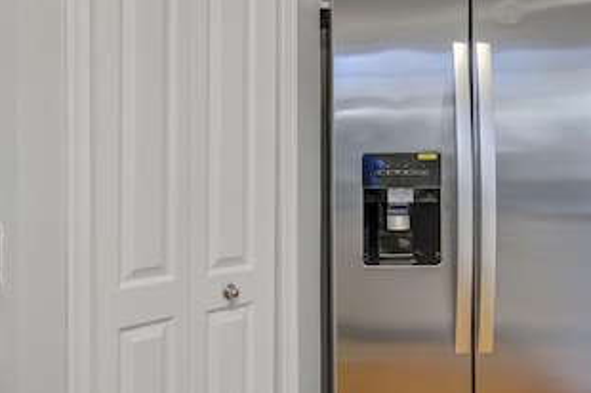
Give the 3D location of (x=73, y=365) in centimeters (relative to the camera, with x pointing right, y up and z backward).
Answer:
(-54, -41, -167)

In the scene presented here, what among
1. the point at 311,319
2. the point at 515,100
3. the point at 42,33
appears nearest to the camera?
the point at 42,33

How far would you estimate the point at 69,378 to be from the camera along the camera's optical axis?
167 cm

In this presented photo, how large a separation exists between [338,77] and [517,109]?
542mm

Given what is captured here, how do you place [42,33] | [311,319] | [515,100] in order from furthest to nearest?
[311,319], [515,100], [42,33]

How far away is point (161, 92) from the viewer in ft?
6.01

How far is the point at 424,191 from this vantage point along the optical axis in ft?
6.34

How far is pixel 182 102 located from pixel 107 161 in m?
0.28

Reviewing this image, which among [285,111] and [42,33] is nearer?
[42,33]

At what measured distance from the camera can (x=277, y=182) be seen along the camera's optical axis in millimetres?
2114

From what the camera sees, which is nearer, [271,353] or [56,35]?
[56,35]

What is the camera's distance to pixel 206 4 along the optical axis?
6.32ft

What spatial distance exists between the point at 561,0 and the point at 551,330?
0.99m

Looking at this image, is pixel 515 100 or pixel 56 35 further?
pixel 515 100

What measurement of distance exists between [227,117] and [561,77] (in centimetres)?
101

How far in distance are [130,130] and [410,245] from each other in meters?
0.87

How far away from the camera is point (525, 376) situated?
196 cm

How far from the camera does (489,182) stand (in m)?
1.88

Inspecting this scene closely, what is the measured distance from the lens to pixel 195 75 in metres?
1.91

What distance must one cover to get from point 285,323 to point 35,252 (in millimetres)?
854

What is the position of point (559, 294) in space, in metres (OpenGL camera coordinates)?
(0.79, -0.29, -1.94)

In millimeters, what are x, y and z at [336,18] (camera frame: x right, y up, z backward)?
(124, 534, -1916)

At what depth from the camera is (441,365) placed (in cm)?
197
